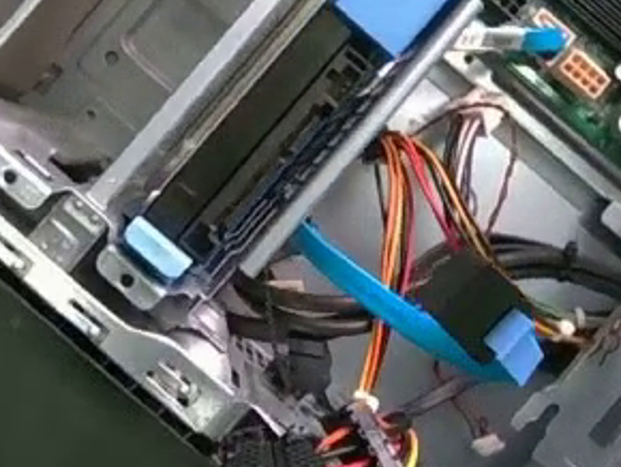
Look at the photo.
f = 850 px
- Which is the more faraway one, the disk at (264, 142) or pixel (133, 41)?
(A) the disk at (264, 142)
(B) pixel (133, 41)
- B
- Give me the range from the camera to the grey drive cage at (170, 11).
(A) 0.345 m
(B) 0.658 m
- A
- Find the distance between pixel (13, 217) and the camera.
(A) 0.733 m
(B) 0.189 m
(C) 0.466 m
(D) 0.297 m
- B
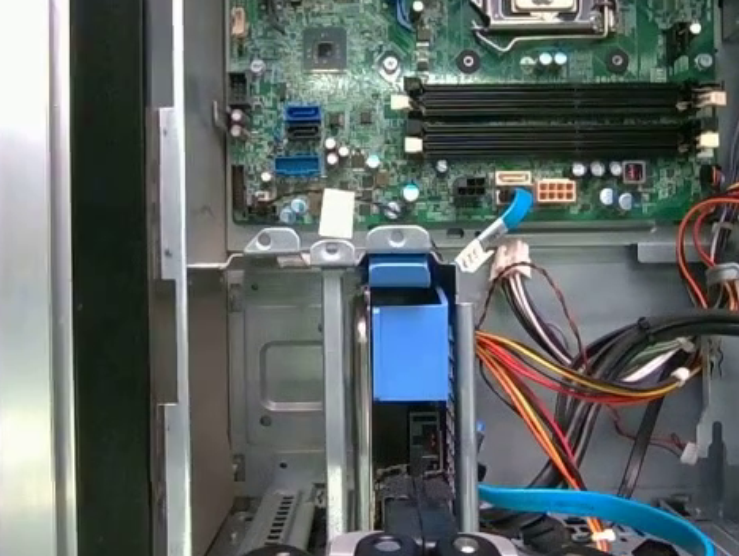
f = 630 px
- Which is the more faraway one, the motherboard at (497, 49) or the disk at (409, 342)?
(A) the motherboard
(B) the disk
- A
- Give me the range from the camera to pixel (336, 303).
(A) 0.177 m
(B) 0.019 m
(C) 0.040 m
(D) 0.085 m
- A
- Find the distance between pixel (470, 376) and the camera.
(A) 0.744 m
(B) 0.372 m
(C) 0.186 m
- C
